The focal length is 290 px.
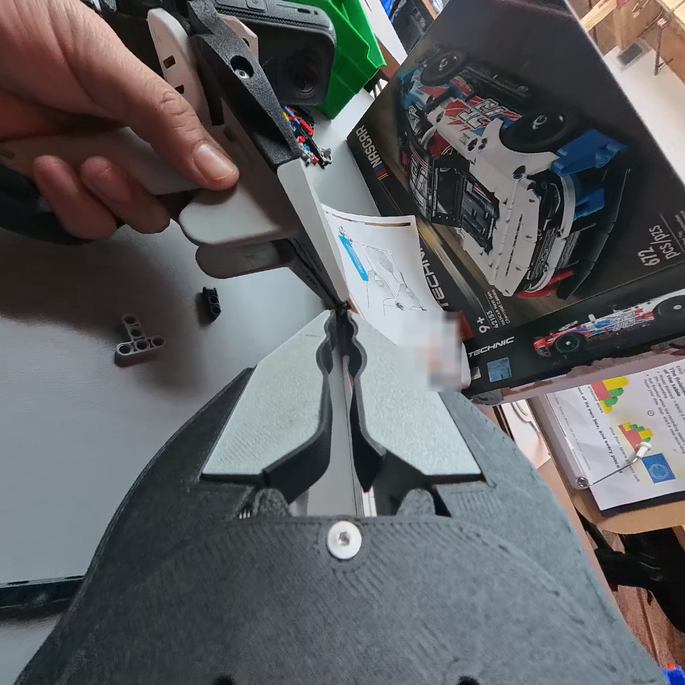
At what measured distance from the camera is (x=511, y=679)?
0.120ft

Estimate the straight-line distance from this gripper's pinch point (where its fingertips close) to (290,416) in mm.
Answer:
83

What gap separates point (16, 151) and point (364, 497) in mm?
262

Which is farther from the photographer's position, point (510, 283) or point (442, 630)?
point (510, 283)

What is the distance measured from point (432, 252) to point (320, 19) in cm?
28.1

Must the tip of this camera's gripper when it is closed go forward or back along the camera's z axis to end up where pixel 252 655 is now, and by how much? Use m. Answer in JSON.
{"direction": "back", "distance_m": 0.115}

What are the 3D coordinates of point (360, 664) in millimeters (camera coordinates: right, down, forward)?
(2, 42, 38)

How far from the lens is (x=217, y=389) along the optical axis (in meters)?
0.18

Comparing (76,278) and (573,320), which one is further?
(573,320)

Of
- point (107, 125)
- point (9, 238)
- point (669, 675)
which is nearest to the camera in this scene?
point (107, 125)

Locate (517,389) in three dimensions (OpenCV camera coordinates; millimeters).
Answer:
(198, 53, 324)

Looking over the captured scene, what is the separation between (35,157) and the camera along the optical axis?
4.48 inches

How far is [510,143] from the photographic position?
12.77 inches

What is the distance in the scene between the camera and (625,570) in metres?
1.46

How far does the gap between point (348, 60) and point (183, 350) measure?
17.43 inches

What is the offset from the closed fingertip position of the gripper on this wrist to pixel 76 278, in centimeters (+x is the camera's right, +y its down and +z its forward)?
(-14.5, -2.1, 0.4)

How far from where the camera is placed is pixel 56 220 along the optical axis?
125 mm

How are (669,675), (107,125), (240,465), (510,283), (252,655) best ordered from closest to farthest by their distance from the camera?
1. (252,655)
2. (240,465)
3. (107,125)
4. (510,283)
5. (669,675)

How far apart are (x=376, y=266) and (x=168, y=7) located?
25.6 cm

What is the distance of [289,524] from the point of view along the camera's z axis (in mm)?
52

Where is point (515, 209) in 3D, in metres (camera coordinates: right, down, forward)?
(0.199, -0.153, 0.330)

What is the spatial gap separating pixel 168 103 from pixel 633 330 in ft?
1.20

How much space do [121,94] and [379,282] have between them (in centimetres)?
25.1

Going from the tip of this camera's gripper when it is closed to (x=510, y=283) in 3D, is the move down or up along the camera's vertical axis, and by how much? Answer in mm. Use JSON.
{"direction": "up", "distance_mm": 57}

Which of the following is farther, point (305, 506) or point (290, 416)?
point (305, 506)

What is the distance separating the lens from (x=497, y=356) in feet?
1.14

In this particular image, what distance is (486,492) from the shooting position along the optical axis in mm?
61
